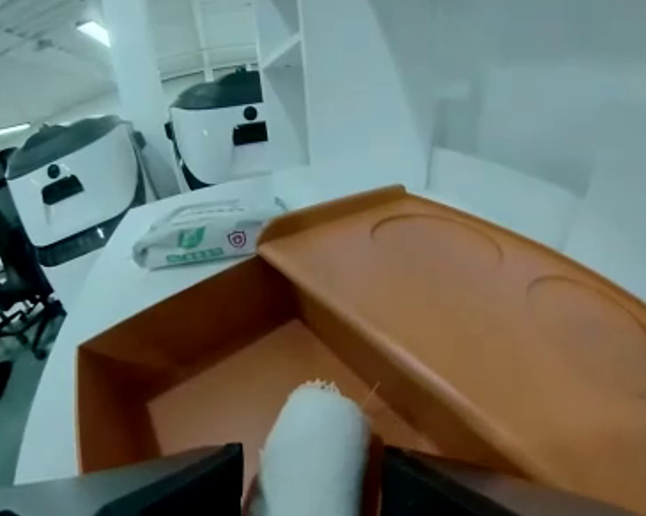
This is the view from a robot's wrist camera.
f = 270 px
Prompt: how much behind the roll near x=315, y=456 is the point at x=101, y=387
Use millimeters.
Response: ~30 mm.

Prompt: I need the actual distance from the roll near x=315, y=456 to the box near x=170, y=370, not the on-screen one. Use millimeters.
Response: ~117 mm.

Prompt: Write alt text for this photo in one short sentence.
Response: A gripper holds a white, rounded object over an open orange-brown box on a white table.

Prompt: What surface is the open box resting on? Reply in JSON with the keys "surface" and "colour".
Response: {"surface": "table", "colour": "white"}

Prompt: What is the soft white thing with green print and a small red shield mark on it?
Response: A plastic pack, perhaps of wipes

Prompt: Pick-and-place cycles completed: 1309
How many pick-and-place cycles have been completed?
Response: 1309 cycles

